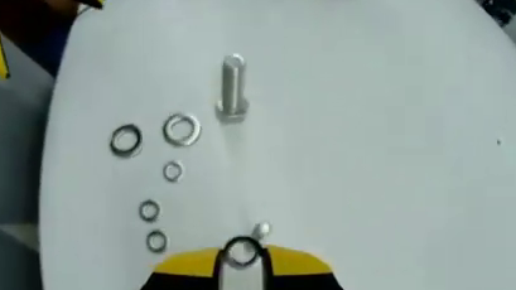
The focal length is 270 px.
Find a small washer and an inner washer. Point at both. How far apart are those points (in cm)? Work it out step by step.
Small washer: at (179, 119), depth ≈ 25.9 cm
Inner washer: at (157, 240), depth ≈ 19.7 cm
Offset across the image ≈ 10.0 cm
Depth offset = 25.9 − 19.7 = 6.2 cm
Distance = √(offset across the image² + depth offset²) = √(10.0² + 6.2²) = 11.8 cm
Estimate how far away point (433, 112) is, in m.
0.27
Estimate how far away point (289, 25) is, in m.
0.35
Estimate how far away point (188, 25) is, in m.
0.34
